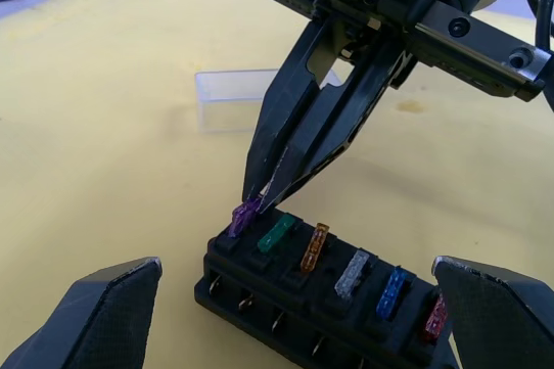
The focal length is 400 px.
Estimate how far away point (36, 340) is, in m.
0.063
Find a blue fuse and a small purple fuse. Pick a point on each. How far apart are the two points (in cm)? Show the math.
Blue fuse: at (401, 277), depth ≈ 14.6 cm
Small purple fuse: at (244, 213), depth ≈ 16.2 cm
Difference in the image plane ≈ 6.2 cm
Depth difference = 16.2 - 14.6 = 1.6 cm
Total distance = sqrt(difference in the image plane^2 + depth difference^2) = sqrt(6.2^2 + 1.6^2) = 6.4 cm
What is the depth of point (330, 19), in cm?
14.8
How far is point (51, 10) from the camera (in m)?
0.378
